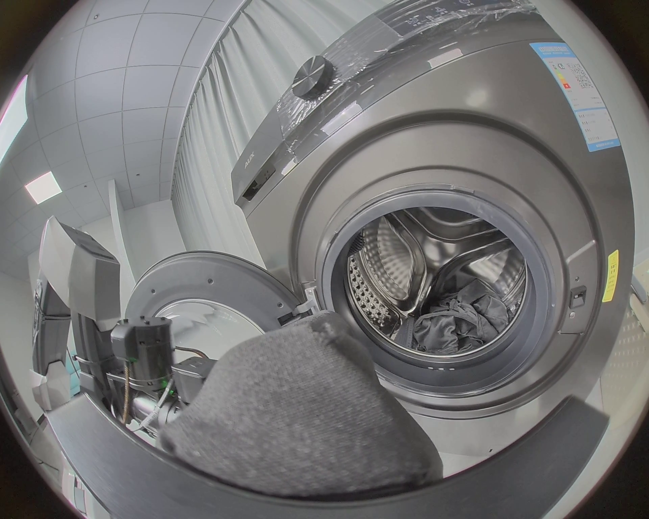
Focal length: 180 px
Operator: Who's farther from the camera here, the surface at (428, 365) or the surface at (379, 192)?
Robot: The surface at (428, 365).
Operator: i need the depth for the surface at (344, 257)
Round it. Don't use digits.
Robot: Twenty-eight centimetres.
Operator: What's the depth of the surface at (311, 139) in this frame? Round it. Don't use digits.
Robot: Nineteen centimetres.
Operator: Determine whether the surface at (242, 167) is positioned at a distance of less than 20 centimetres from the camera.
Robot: No.
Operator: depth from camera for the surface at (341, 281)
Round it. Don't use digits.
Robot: Thirty-one centimetres.
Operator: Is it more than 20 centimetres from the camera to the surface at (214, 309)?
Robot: Yes.
